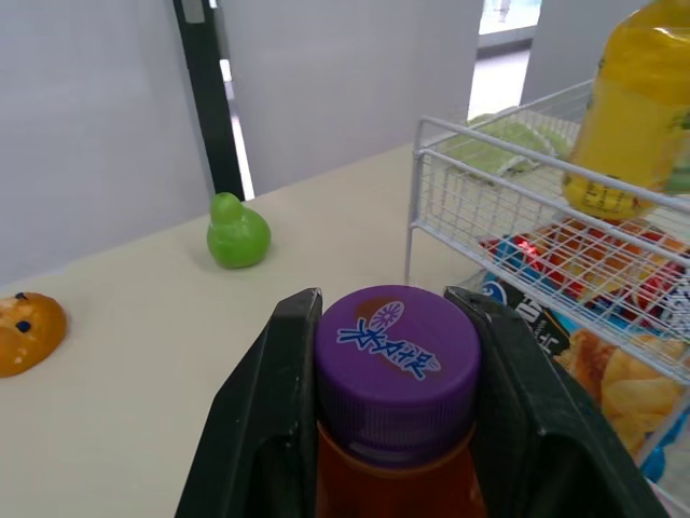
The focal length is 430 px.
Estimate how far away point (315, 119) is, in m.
0.832
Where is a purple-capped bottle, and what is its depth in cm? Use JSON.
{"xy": [396, 353], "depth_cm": 7.3}
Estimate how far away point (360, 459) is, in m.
0.072
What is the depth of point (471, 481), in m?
0.080
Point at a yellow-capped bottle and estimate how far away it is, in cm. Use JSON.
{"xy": [633, 132], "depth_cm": 25.1}
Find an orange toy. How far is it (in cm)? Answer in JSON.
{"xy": [32, 318], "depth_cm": 39.0}
